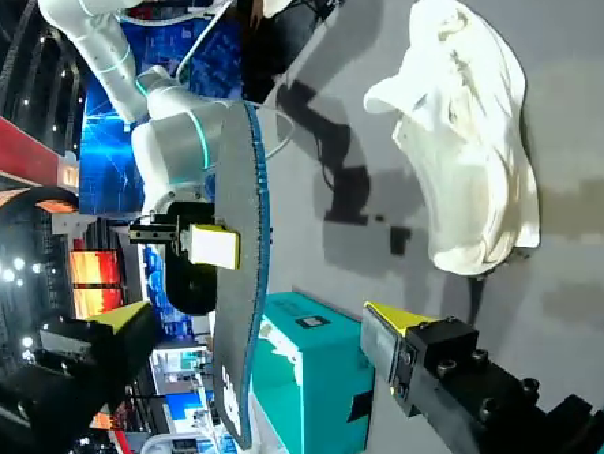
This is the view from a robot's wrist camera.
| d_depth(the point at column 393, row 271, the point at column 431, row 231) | 184 mm |
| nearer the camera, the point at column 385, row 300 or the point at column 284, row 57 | the point at column 385, row 300 |
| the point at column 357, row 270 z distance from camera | 505 mm |
